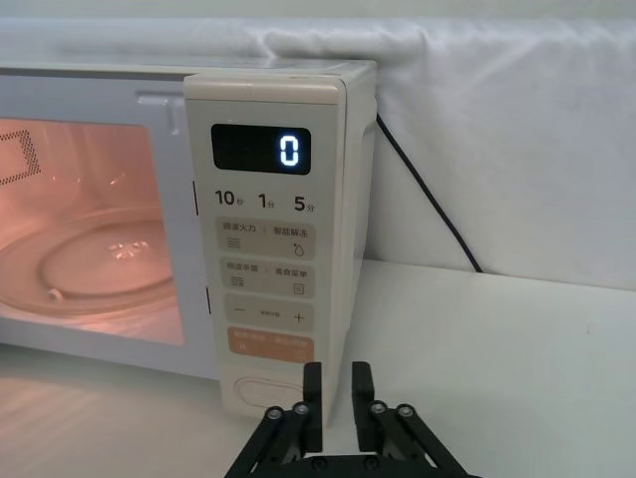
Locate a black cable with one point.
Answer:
(431, 196)

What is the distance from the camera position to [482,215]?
488mm

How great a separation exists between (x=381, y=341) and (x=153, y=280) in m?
0.238

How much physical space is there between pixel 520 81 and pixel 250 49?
29.9 centimetres

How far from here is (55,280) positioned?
0.389 m

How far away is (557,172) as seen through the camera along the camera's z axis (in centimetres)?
44.1

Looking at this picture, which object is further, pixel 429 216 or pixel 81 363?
pixel 429 216

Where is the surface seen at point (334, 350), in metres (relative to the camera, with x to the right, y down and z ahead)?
(0.011, 0.078, 0.273)

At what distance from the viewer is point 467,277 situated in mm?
512

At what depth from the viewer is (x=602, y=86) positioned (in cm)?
39.4

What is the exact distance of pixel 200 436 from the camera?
11.78 inches

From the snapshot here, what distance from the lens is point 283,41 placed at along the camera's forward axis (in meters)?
0.443

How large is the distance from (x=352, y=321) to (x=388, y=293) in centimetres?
7.4

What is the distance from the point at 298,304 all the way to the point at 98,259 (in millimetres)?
291

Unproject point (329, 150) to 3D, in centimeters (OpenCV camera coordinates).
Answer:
(0.6, -4.4, 19.6)

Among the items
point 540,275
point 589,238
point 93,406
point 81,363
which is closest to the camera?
point 93,406

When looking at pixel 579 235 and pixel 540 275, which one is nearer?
pixel 579 235

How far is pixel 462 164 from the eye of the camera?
465 mm
